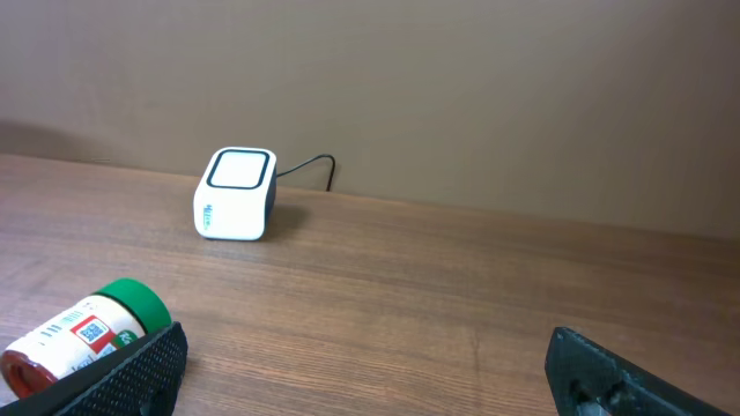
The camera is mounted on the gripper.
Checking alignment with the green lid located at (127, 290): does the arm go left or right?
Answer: left
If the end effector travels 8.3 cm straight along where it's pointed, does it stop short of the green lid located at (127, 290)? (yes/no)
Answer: yes
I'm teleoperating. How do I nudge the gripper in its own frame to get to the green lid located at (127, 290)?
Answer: left 18.5 cm; down 10.7 cm; forward 16.1 cm
